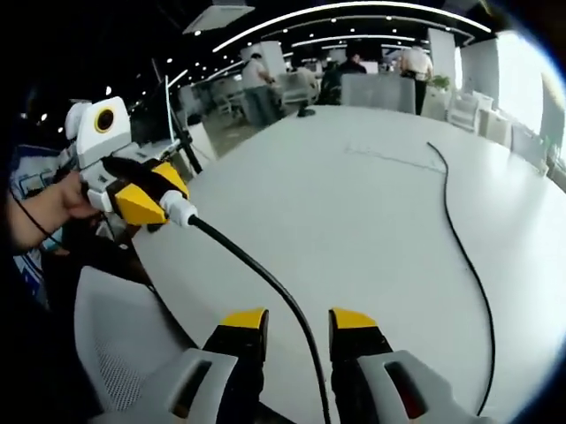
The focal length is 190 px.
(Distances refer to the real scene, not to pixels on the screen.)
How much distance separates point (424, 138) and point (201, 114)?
536.0 cm

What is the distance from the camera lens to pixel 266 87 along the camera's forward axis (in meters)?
2.65

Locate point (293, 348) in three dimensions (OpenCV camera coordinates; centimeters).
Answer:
(0.2, 15.8, 18.9)

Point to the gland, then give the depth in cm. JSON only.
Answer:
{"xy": [181, 213], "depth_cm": 10.7}

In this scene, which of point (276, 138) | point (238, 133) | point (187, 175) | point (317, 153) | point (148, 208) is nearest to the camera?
point (148, 208)

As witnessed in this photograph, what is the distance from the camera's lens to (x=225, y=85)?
3.81 m

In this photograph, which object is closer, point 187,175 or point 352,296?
point 352,296

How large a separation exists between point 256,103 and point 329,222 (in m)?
3.45

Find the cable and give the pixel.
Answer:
(257,266)

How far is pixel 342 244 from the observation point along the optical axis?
28.6 cm

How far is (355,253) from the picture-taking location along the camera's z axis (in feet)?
0.88

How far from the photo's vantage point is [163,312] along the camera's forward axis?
25.1 centimetres

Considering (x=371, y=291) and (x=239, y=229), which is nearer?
(x=371, y=291)

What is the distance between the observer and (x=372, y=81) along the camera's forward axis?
2.545ft

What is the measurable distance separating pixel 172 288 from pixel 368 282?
0.33m

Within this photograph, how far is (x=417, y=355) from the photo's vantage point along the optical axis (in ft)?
0.46

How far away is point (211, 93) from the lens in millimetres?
3954

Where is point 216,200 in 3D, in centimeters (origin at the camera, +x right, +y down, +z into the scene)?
(-19.2, -4.7, 44.8)

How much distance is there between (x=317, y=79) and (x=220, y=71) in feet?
9.87
